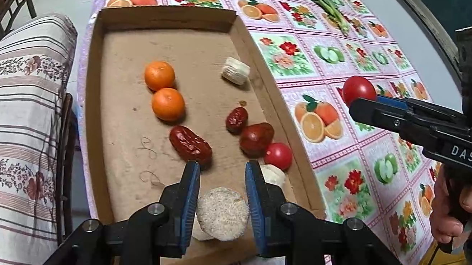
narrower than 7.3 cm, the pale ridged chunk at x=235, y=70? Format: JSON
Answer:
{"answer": true}
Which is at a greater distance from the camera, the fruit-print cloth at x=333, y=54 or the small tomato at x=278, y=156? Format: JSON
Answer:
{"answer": "fruit-print cloth"}
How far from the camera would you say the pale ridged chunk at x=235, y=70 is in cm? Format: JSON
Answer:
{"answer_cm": 26.7}
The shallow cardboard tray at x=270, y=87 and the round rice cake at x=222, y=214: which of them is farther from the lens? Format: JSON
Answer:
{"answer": "shallow cardboard tray"}
